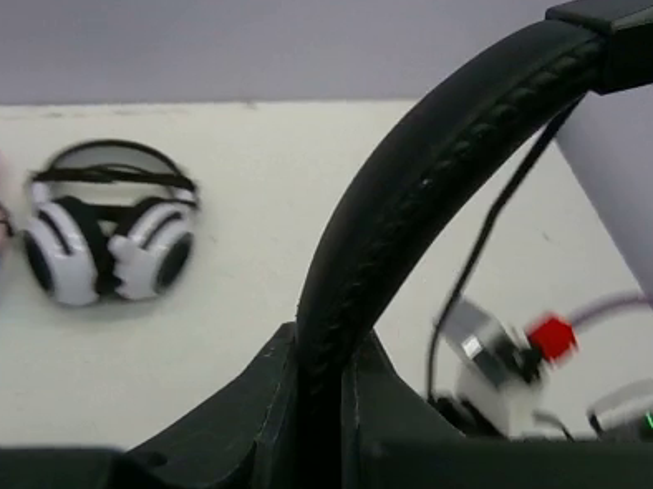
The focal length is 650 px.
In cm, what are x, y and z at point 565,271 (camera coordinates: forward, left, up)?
(81.1, -30.5, -3.4)

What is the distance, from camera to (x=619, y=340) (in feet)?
2.52

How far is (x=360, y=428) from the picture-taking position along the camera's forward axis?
0.09 metres

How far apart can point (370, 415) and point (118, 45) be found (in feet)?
2.34

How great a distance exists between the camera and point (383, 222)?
0.349ft

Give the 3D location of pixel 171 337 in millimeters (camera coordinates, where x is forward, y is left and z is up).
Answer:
(625, 148, -90)

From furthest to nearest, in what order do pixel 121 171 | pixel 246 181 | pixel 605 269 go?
1. pixel 605 269
2. pixel 246 181
3. pixel 121 171

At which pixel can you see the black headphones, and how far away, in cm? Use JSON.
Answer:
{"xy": [435, 133], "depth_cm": 10.5}

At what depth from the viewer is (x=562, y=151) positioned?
3.299ft

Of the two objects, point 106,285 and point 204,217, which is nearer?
point 106,285

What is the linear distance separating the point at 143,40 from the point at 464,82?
0.69 m

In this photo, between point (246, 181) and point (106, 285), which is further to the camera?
point (246, 181)

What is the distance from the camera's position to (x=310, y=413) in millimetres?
115

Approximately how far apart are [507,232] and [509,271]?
6.1 centimetres

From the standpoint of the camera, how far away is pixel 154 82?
773mm

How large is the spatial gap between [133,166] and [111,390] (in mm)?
240

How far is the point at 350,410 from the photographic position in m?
0.09

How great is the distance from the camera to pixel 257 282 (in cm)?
68.7
